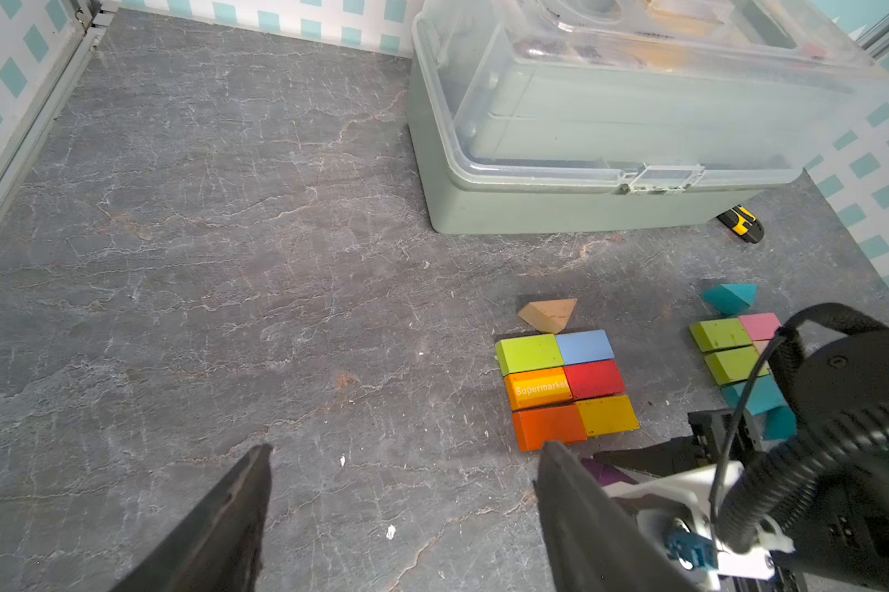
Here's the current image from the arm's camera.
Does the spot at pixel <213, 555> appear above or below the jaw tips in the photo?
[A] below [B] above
A
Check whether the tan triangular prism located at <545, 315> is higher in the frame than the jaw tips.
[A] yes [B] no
A
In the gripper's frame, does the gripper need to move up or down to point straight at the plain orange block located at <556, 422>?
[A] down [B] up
A
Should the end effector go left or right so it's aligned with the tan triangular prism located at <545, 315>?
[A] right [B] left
A
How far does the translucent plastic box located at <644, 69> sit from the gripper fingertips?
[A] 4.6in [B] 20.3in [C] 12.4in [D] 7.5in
C
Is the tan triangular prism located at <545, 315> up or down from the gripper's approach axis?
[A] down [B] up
A
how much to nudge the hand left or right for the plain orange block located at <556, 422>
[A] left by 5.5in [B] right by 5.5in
B
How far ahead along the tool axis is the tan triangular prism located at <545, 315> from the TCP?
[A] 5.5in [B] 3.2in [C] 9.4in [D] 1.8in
C
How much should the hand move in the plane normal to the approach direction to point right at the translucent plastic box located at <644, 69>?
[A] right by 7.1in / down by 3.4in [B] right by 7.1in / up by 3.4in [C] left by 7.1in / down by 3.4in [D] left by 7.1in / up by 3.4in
B
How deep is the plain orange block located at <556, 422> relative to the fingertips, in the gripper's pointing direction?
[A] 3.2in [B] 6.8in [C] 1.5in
B
